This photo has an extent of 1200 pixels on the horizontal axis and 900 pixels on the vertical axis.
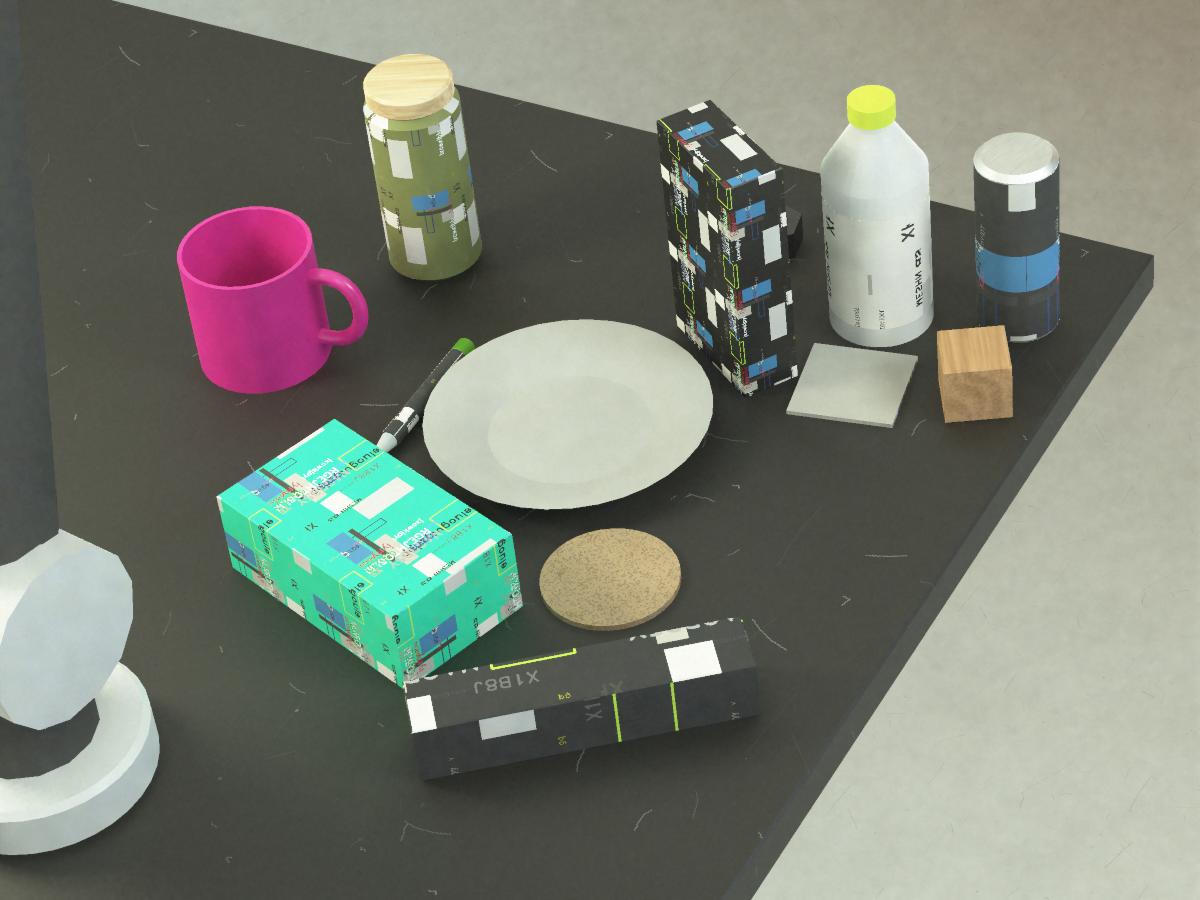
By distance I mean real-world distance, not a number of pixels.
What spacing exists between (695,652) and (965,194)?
4.820 feet

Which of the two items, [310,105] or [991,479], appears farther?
[310,105]

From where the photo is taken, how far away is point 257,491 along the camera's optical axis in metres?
1.941

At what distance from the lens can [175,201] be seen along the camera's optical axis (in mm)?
2279

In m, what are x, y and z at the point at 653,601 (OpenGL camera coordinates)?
(0.032, -0.090, -1.917)

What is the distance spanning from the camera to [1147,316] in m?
3.044

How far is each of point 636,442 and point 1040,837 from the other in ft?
2.311

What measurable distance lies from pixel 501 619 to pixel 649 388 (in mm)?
219

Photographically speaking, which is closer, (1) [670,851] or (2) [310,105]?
(1) [670,851]

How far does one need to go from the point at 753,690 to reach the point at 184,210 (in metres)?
0.658

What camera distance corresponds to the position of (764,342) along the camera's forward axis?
6.679 feet

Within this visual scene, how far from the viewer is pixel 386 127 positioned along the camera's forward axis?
209.5 centimetres

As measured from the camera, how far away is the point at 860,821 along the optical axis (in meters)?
2.597

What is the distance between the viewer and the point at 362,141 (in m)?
2.313

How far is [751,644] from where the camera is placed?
1887 millimetres

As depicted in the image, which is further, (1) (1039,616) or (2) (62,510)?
(1) (1039,616)

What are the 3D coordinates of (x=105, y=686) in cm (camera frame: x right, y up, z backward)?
(-28.6, -13.7, -186.2)
